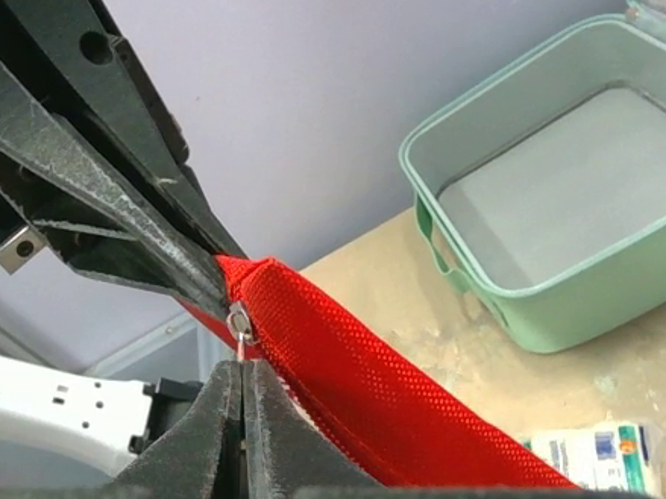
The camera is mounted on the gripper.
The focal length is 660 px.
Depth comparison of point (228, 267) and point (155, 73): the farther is point (155, 73).
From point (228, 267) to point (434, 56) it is 55.6 centimeters.
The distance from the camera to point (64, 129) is 16.7 centimeters.
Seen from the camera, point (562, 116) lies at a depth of 68.5 centimeters.
